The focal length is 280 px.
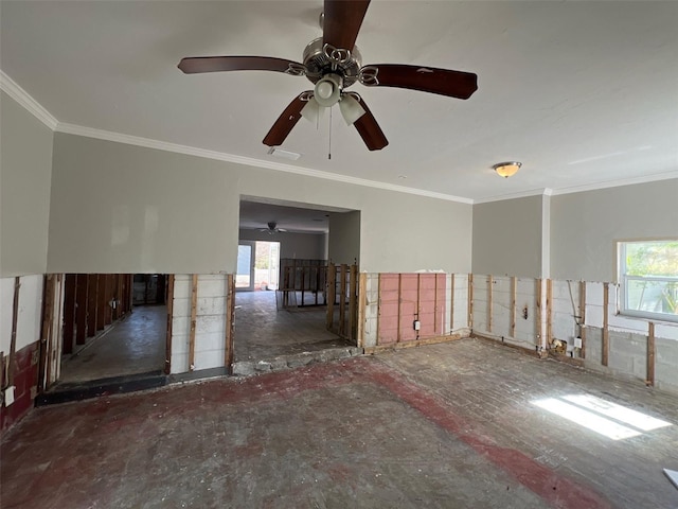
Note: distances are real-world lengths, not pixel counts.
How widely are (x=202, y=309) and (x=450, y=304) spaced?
447cm

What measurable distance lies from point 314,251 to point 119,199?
9645mm

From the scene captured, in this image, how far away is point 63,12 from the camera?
1.47 metres

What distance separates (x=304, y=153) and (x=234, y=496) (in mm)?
3228

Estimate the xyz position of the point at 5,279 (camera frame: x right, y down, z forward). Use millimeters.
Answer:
(-2663, 199, 2234)

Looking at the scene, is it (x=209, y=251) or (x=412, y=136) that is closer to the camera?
(x=412, y=136)

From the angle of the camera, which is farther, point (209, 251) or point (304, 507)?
point (209, 251)

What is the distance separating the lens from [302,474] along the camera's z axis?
2.02 meters

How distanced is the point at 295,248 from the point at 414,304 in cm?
786

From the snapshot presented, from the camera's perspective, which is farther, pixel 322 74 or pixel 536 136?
pixel 536 136

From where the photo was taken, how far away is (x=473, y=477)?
6.67ft

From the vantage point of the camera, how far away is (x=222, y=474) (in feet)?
6.54

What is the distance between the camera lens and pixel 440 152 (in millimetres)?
3264

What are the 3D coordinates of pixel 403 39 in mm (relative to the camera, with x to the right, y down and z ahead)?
(370, -1239, 1614)

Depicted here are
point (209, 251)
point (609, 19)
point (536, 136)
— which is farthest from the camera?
point (209, 251)

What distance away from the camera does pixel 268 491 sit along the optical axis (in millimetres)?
1865

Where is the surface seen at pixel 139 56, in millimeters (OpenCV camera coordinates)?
(-1283, -1270, 1797)

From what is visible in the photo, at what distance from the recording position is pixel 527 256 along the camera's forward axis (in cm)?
491

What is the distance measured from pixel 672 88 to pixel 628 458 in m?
2.83

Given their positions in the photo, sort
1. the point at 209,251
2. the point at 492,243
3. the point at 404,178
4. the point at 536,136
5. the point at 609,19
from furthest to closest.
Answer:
1. the point at 492,243
2. the point at 404,178
3. the point at 209,251
4. the point at 536,136
5. the point at 609,19

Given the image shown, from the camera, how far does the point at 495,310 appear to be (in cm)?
542

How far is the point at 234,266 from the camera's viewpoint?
368 centimetres

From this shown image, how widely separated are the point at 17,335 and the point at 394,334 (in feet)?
15.1
